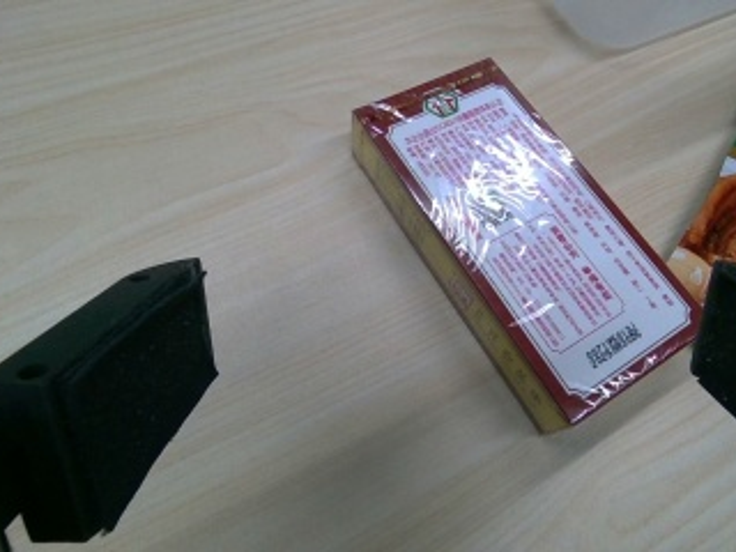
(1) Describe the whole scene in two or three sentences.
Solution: A rectangular box in shiny clear wrap, with a dark red border, a white printed panel and yellowish sides, lies on a pale wood-grain surface. Two black gripper fingers reach in from the left and right edges. Part of a colourful printed item shows at the right, and a translucent whitish object is cut off at the top right.
(2) What's the distance to the spot at <585, 461> from the camera position? Roughly is fine.
Solution: 145 millimetres, roughly.
(3) Compute the depth of the box at <527, 231> in camera coordinates. Roughly is fine.
Solution: Its depth is about 151 millimetres.
(4) The spot at <81, 79> or the spot at <546, 263>, farther from camera?
Solution: Probably the spot at <81, 79>.
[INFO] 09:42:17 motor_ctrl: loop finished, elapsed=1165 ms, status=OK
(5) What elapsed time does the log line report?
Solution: 1165 ms
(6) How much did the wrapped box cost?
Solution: Can't tell from the photo.
(7) Quick one: depth of the spot at <679, 125>? Roughly is fine.
Solution: Approximately 200 millimetres.
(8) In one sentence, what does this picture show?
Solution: It shows a wrapped red, white and yellowish box lying on a light wood-grain surface between two black gripper fingers.
